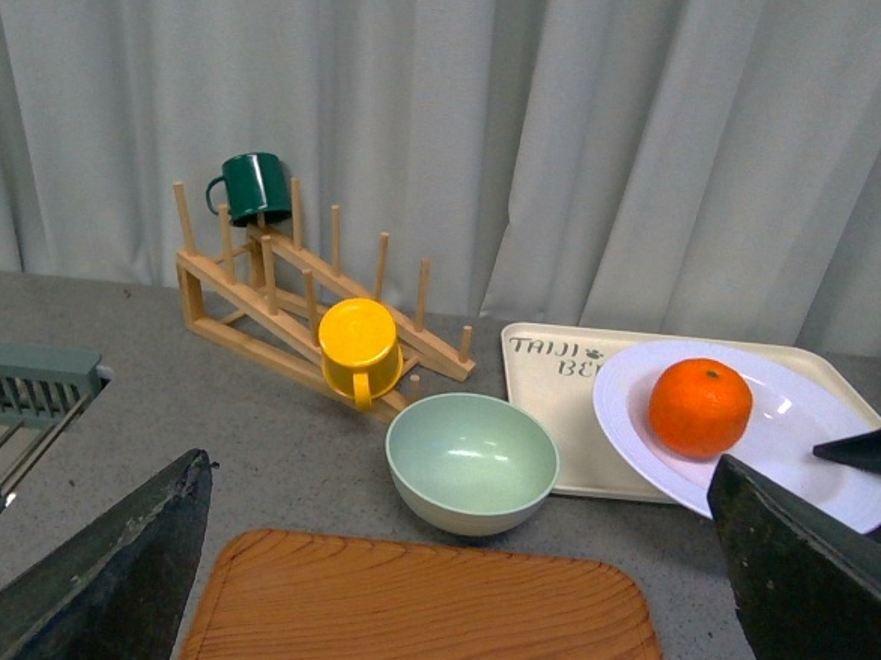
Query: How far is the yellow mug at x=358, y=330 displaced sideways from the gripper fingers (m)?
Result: left 0.044 metres
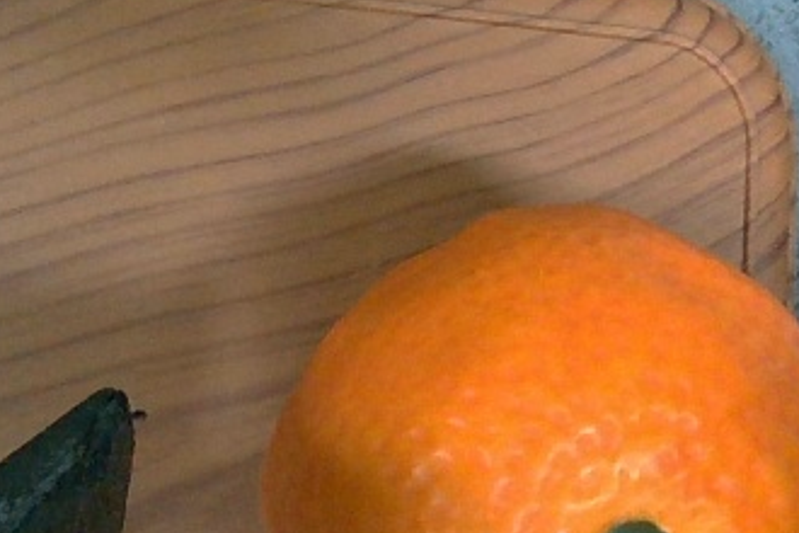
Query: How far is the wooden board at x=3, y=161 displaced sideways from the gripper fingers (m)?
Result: left 0.078 metres
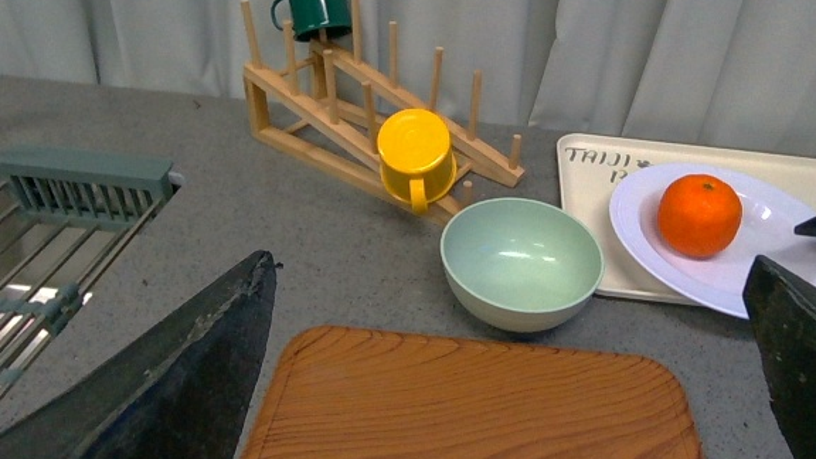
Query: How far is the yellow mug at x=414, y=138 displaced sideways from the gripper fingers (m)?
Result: left 0.044 metres
